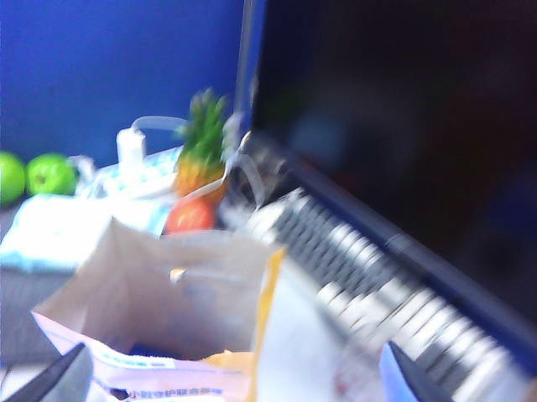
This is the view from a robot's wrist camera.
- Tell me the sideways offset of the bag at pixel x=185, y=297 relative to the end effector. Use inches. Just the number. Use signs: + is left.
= +3.2
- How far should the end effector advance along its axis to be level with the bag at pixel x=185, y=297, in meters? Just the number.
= 0.205
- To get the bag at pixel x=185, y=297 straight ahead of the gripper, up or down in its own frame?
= down
